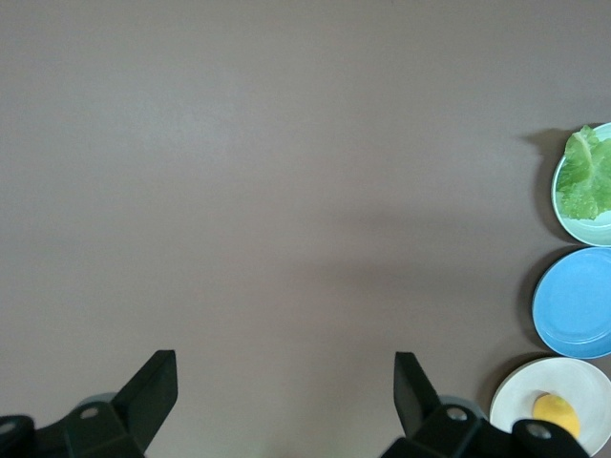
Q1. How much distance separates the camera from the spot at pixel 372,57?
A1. around 565 mm

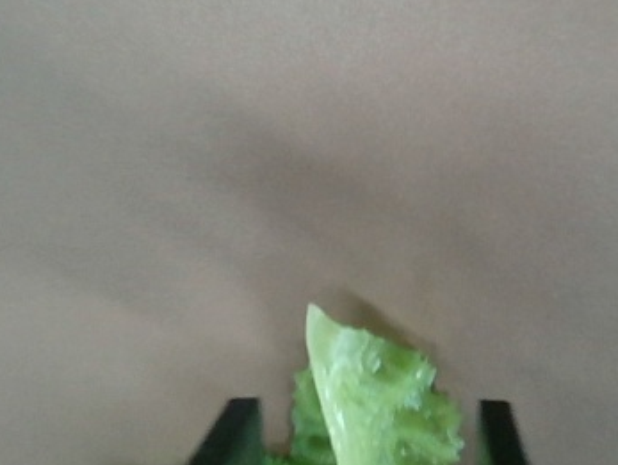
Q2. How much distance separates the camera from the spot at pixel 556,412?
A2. around 212 mm

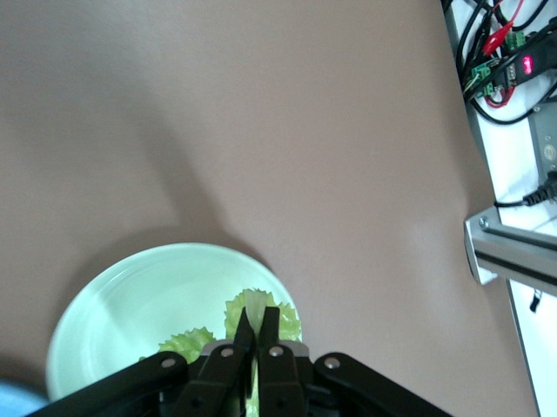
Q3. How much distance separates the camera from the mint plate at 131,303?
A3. around 275 mm

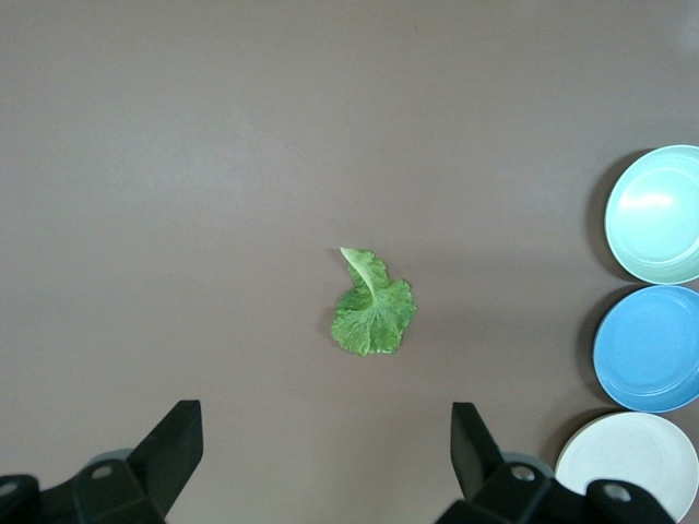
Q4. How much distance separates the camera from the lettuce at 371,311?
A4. around 611 mm

